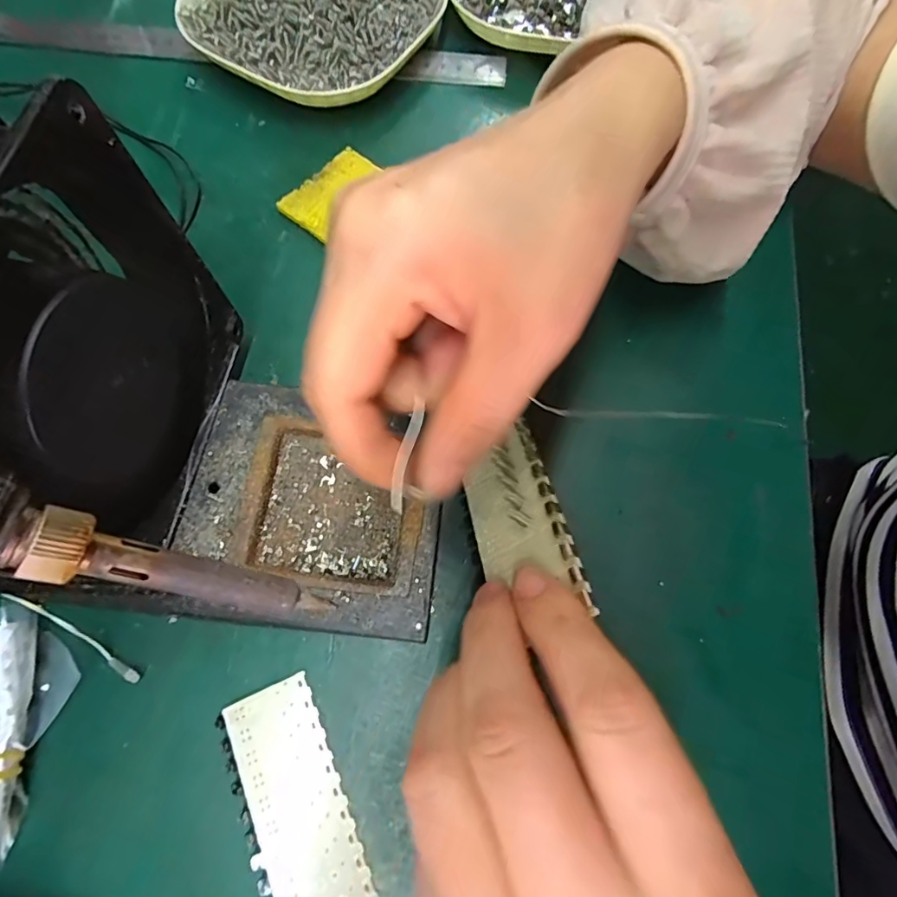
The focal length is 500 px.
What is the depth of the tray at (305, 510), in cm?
21.6
